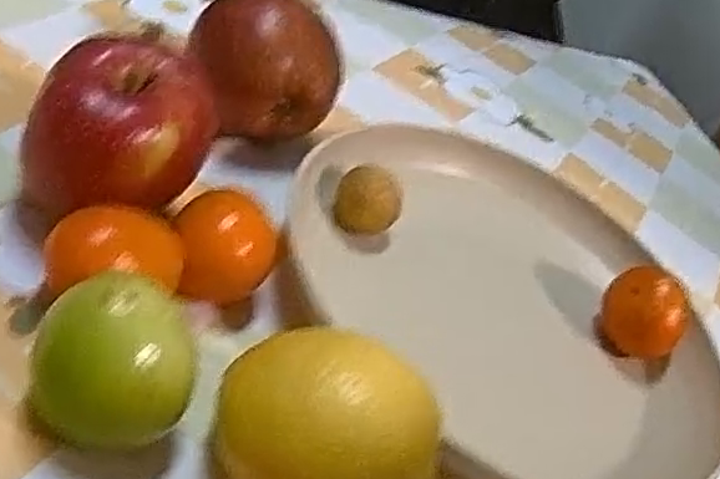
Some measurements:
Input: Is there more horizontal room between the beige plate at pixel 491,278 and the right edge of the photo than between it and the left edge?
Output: no
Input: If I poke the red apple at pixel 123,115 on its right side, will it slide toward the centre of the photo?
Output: no
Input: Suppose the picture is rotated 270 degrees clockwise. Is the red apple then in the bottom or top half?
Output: bottom
